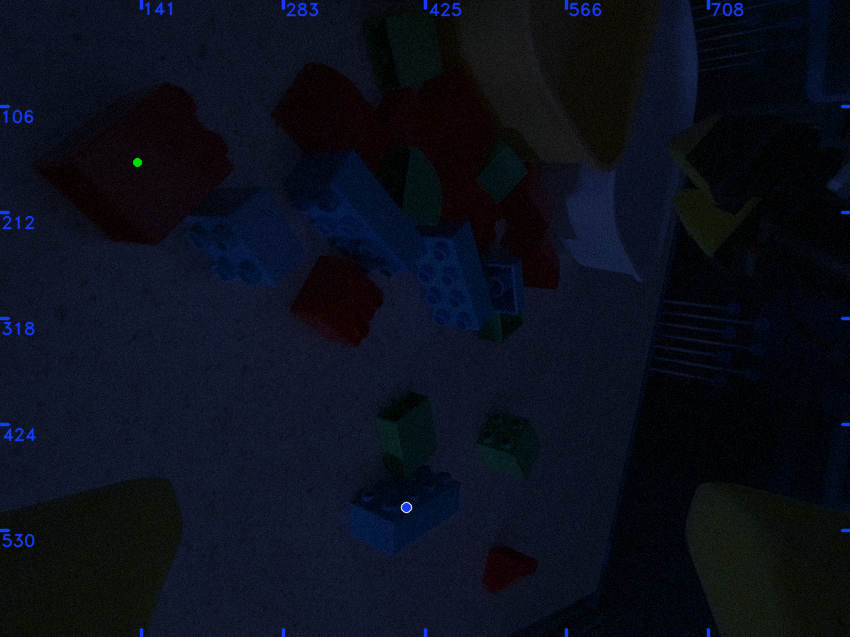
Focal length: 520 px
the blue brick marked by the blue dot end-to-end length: 7 cm.
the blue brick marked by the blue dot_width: 4 cm.
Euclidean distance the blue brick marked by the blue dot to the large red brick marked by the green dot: 21 cm.
